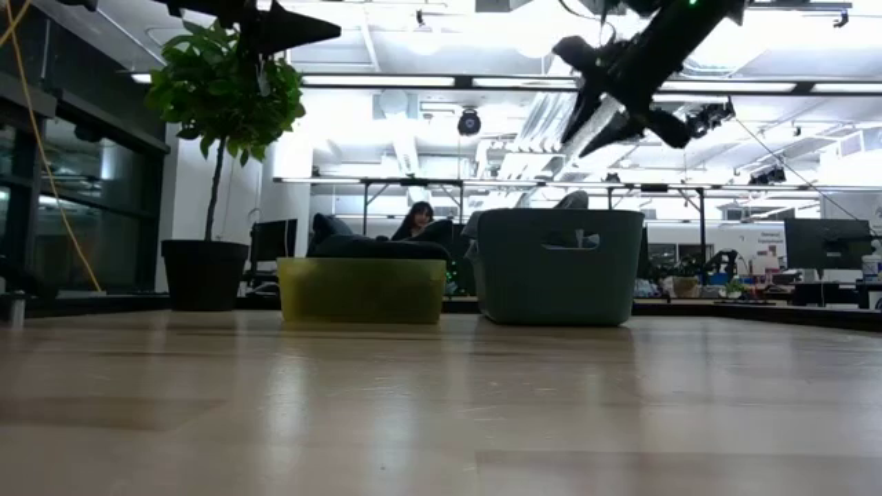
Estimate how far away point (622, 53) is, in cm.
52.4
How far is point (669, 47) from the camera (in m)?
0.472
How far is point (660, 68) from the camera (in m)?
0.483
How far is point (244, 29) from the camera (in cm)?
42.4
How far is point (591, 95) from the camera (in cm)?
50.4
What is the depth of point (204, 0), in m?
0.387
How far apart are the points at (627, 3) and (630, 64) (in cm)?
7.3
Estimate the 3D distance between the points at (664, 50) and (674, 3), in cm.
4.6
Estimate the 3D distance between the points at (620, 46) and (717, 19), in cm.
10.5
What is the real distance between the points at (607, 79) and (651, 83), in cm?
4.8
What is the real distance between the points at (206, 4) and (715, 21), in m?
0.490
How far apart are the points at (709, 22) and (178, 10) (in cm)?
50.8
